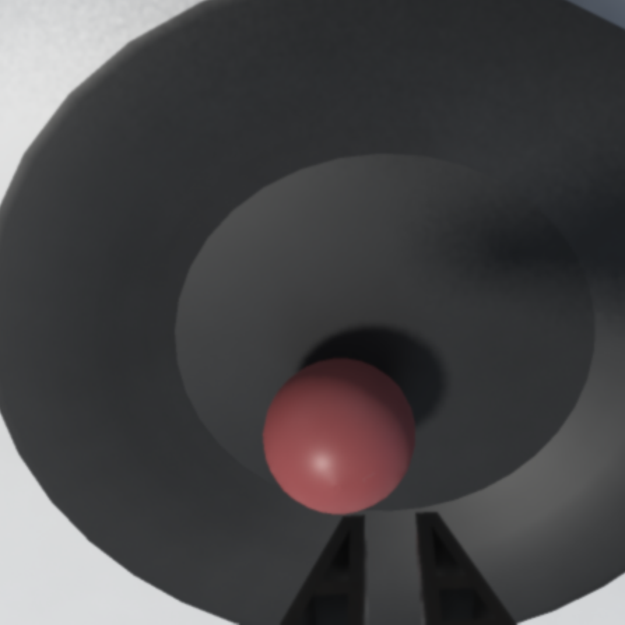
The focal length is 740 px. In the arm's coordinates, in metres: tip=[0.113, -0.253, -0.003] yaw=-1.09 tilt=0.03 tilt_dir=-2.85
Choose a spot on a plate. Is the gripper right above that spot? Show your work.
Plate: at (397, 243)
Going straight down, the gripper lands at: (382, 291)
Gap right in the image ≈ 0.004 m
Gap up in the image ≈ 0.015 m
Image right, in the arm's axes = (cos(yaw), sin(yaw)) = (cos(-1.09), sin(-1.09)) = (0.462, -0.887)
Image up, in the arm's axes = (-sin(yaw), cos(yaw)) = (0.887, 0.462)
Move = gap right × image right + gap up × image up = 0.004 × (0.462, -0.887) + 0.015 × (0.887, 0.462) = (0.015, 0.003) m
Target = tip + move = (0.113, -0.253) + (0.015, 0.003) = (0.128, -0.250) m
Length of the move = √(0.015² + 0.003²) = 0.015 m
Lined up (within 0.02 m)? 0.015 < 0.02, so yes
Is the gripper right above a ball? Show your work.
Ball: at (339, 435)
Going straight down, the gripper lands at: (382, 291)
Gap right in the image ≈ -0.013 m
Gap up in the image ≈ -0.020 m
Image right, in the arm's axes = (cos(yaw), sin(yaw)) = (cos(-1.09), sin(-1.09)) = (0.462, -0.887)
Image up, in the arm's axes = (-sin(yaw), cos(yaw)) = (0.887, 0.462)
Move = gap right × image right + gap up × image up = -0.013 × (0.462, -0.887) + (-0.020) × (0.887, 0.462) = (-0.024, 0.002) m
Target = tip + move = (0.113, -0.253) + (-0.024, 0.002) = (0.089, -0.251) m
Length of the move = √((-0.024)² + 0.002²) = 0.024 m
Lined up (within 0.02 m)? 0.024 ≥ 0.02, so no
